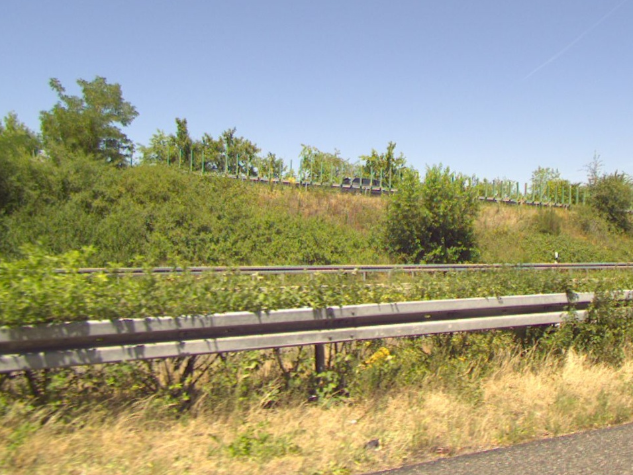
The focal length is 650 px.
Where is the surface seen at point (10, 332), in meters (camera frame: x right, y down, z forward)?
(-2.05, 0.61, 4.44)

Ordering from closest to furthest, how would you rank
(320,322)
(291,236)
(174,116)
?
(320,322), (291,236), (174,116)

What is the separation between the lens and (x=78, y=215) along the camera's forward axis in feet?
85.6

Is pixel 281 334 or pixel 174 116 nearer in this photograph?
pixel 281 334

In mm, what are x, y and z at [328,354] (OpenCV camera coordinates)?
(119, 1081, 6281)

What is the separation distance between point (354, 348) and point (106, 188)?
24016 millimetres

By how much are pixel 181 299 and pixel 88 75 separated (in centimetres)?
3035

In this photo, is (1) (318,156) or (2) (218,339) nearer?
(2) (218,339)

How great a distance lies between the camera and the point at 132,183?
3066 cm

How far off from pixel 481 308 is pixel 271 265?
20.5 m

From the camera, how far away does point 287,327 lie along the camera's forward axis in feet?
17.9

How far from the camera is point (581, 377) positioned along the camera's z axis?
6350 millimetres

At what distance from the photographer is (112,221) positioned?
27.4 m

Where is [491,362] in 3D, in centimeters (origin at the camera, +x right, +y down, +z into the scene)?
(180, 123, 667)

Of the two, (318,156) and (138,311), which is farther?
(318,156)

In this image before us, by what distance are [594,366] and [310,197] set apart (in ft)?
103

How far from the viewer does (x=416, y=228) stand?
33.0m

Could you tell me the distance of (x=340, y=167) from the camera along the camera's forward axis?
50.6 m

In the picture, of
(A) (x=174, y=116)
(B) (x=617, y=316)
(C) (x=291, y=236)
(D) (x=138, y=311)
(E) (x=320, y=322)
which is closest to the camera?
(D) (x=138, y=311)

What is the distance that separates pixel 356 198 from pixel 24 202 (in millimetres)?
17889

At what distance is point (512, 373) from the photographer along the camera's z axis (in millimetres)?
6539

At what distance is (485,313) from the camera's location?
257 inches

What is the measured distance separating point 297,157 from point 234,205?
54.2 ft
